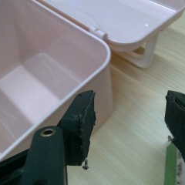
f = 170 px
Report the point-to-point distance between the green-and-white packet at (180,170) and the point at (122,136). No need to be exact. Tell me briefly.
Roughly 10 centimeters in a straight line.
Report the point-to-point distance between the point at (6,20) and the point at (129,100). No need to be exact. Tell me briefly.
Roughly 23 centimeters in a straight line.
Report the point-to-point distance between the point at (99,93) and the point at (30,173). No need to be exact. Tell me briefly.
Roughly 13 centimeters in a straight line.
